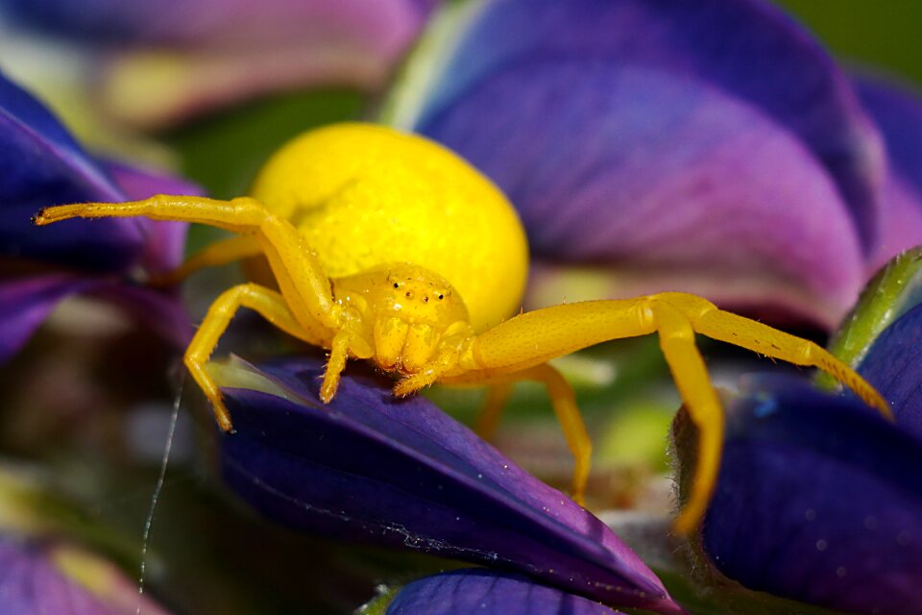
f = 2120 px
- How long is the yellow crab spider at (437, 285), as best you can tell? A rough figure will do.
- 2 centimetres.
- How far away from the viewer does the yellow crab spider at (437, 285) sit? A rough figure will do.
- 5 centimetres.
